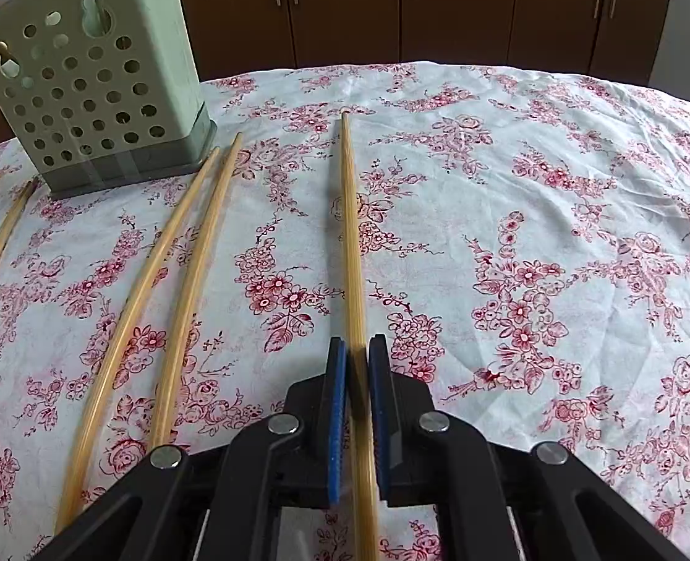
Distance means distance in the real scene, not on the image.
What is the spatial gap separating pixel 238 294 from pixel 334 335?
0.04 meters

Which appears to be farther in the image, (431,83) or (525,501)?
(431,83)

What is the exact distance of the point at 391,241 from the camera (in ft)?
0.54

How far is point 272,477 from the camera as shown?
0.219ft

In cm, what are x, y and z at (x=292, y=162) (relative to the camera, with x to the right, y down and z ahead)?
(-3.0, -6.6, 20.6)

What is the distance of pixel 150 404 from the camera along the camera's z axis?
0.12m

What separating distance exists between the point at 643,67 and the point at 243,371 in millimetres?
1868

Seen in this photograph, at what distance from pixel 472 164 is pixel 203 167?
15.1 cm

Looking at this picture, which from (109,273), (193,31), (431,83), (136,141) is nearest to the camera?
(109,273)

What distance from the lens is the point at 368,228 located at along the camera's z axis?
17.1 centimetres

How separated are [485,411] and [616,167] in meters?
0.19

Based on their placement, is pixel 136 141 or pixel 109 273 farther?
pixel 136 141

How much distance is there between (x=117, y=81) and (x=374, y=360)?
0.18m

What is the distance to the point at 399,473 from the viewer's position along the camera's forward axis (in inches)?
2.79

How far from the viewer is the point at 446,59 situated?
1181mm

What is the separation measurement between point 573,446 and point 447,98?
9.28 inches

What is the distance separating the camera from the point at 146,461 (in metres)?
0.07

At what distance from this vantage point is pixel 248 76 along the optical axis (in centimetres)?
28.5

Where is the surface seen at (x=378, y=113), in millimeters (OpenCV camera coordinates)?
(21, -109, 234)

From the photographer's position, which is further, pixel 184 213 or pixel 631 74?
pixel 631 74

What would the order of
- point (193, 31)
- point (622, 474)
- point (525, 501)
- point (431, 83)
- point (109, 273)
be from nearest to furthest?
point (525, 501), point (622, 474), point (109, 273), point (431, 83), point (193, 31)

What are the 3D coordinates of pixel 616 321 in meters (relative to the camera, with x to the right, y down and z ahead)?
(0.112, 0.019, 0.129)

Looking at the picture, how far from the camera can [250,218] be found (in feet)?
0.59
